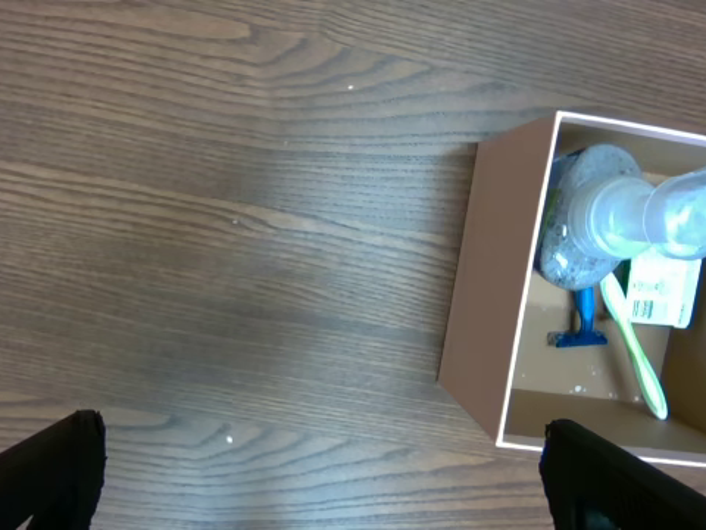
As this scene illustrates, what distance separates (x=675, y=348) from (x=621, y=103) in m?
0.194

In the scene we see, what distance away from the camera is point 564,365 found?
14.97 inches

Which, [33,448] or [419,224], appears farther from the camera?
[419,224]

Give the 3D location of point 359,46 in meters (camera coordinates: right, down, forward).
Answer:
(0.004, -0.153, 0.336)

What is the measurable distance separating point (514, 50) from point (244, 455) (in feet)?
1.171

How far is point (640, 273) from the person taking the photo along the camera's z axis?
1.162ft

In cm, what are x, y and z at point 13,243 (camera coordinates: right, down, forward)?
(-23.2, -1.5, 31.3)

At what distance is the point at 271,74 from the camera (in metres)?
0.328

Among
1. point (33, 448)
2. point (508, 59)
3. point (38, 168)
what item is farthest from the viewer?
point (508, 59)

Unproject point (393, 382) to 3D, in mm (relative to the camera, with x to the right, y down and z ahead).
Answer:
(30, 88, 362)

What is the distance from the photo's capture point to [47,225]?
0.315 meters

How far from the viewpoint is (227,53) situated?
1.059 feet

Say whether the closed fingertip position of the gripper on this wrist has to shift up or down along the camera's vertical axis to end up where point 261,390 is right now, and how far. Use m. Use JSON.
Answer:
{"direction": "down", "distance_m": 0.058}

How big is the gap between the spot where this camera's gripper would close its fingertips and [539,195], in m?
0.206

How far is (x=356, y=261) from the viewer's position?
13.75 inches

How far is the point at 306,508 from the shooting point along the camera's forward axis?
0.361m

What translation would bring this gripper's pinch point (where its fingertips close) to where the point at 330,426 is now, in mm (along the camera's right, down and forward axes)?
(-11, 87, 263)

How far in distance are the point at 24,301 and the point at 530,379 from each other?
376mm

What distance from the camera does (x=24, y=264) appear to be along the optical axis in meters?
0.315

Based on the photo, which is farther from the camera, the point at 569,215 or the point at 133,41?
the point at 133,41

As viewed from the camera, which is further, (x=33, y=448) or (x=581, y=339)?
(x=581, y=339)

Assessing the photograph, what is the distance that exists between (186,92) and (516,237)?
0.236m

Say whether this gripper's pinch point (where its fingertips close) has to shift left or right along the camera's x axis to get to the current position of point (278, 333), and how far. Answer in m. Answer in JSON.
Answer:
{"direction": "left", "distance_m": 0.048}

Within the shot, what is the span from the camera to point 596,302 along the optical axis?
0.379 meters

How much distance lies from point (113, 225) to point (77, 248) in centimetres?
3.0

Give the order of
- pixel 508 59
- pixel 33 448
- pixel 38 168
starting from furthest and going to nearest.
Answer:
pixel 508 59 → pixel 38 168 → pixel 33 448

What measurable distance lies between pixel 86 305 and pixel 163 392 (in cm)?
8.2
